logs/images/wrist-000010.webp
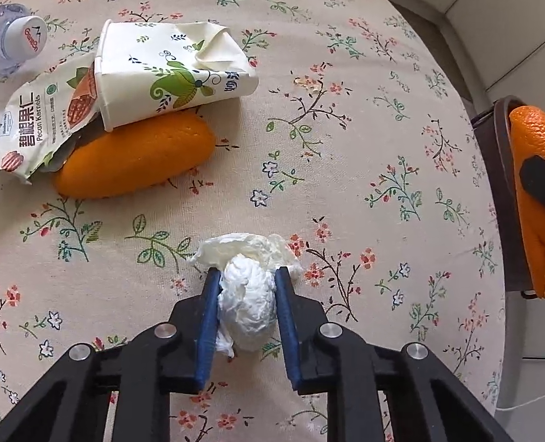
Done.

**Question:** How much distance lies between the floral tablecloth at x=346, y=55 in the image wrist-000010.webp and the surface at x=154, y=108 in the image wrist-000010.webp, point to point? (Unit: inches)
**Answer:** 6.4 inches

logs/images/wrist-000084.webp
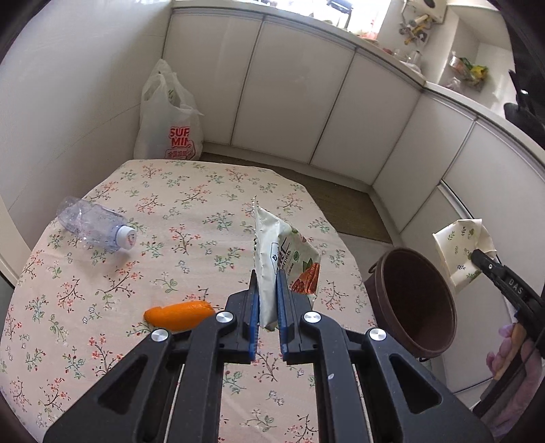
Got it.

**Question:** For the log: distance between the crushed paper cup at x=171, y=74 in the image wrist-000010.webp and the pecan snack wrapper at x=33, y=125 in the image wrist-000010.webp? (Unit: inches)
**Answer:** 3.7 inches

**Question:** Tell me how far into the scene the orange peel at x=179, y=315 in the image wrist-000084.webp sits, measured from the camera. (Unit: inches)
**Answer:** 8.4 inches

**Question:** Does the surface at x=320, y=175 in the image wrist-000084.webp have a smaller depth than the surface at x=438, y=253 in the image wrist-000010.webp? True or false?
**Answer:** false

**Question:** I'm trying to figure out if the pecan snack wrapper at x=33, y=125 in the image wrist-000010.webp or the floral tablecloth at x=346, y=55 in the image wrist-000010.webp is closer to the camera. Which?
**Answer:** the pecan snack wrapper

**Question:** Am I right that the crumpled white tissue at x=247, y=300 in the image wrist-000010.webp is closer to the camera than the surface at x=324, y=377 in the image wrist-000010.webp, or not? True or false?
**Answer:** false

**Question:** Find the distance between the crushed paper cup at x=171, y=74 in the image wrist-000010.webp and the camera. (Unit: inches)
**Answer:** 4.1 inches

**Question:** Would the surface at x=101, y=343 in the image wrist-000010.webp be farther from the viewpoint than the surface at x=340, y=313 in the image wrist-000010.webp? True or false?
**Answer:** false

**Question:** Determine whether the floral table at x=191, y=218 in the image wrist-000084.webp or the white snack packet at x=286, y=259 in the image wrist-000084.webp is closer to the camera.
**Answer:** the white snack packet

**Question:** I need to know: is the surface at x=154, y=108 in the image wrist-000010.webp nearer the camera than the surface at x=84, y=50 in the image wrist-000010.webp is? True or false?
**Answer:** true

